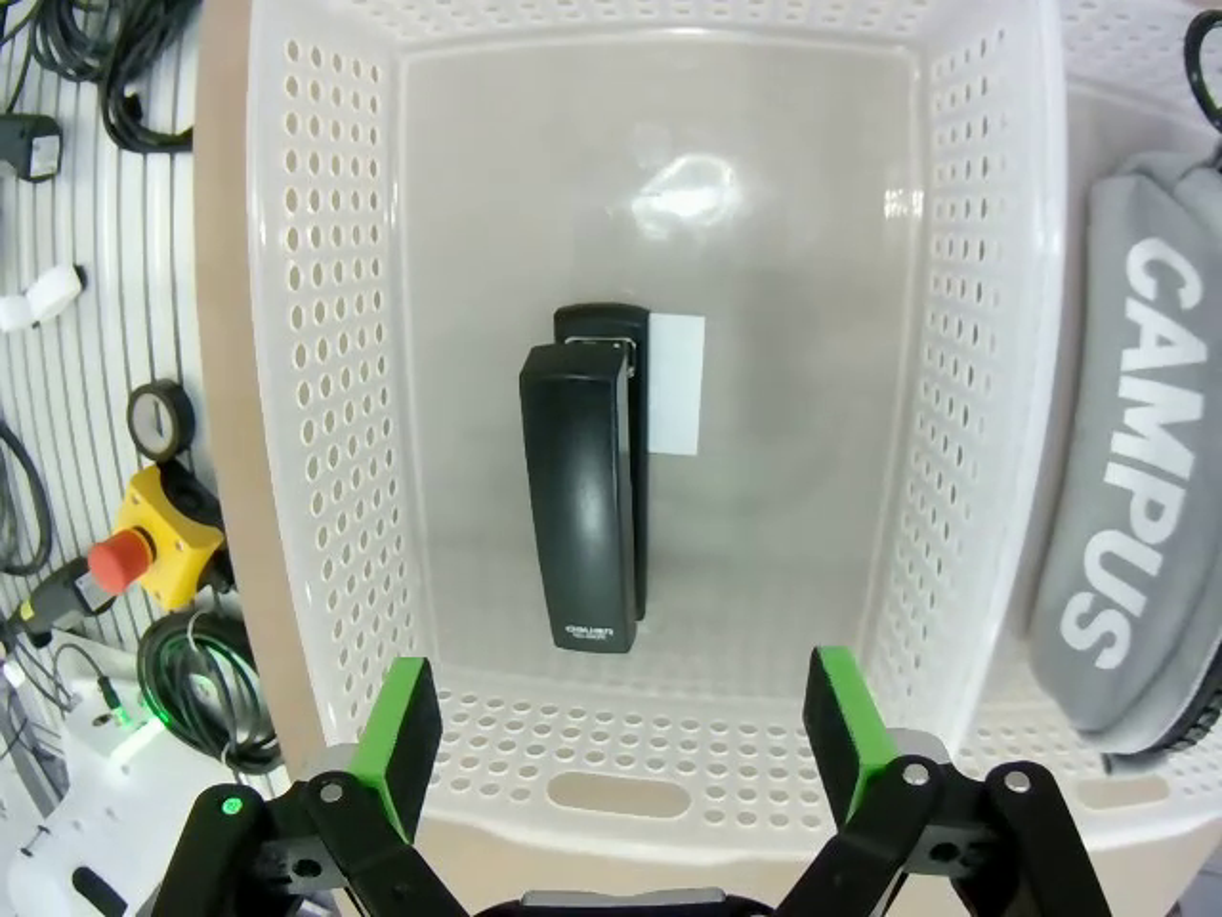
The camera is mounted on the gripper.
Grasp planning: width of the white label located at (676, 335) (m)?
About 0.018 meters.
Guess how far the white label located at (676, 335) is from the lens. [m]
About 0.236 meters.
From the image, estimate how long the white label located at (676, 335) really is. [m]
About 0.049 meters.
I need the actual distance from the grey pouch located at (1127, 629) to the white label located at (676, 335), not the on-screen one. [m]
About 0.189 meters.
